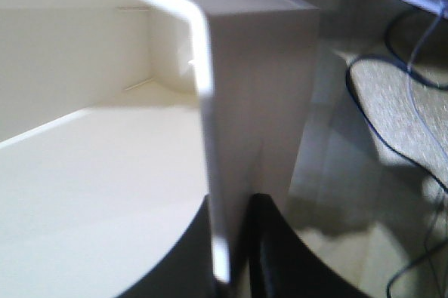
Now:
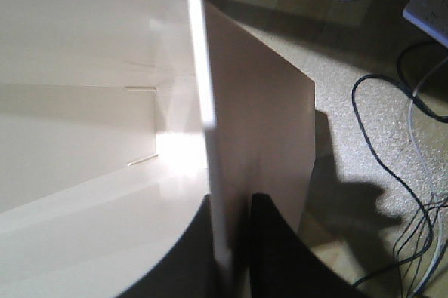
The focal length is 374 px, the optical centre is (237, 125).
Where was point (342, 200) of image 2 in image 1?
[357, 193]
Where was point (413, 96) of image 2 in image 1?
[409, 70]
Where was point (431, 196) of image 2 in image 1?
out of view
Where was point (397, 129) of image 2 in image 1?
[399, 108]
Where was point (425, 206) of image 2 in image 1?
[446, 183]
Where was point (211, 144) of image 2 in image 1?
moved
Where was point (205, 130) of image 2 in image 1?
moved
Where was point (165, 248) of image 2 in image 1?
hidden
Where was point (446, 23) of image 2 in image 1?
out of view
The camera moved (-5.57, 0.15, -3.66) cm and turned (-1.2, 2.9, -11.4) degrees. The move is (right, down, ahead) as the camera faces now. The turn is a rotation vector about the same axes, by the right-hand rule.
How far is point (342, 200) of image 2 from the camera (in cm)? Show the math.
In image 1: (357, 193)
Lens distortion: small
Corrected for the turn = (357, 193) rotated by (1.2, -2.9, 11.4) degrees = (321, 204)
Shift in x = 321 - 342 = -21 px
Pixels from centre = 321 - 237 = 84 px
Depth = (focal length * move right - pixels from centre * move ahead) / shift = (374 * (-5.57) - 84 * (-3.66)) / (-21) = (-2083.18 - (-307.44)) / (-21) = -1775.74 / (-21) = 84.6 cm
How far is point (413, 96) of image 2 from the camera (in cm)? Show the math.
In image 1: (409, 70)
Lens distortion: small
Corrected for the turn = (409, 70) rotated by (1.2, -2.9, 11.4) degrees = (395, 96)
Shift in x = 395 - 413 = -18 px
Pixels from centre = 395 - 237 = 158 px
Depth = (focal length * move right - pixels from centre * move ahead) / shift = (374 * (-5.57) - 158 * (-3.66)) / (-18) = (-2083.18 - (-578.28)) / (-18) = -1504.9 / (-18) = 83.6 cm
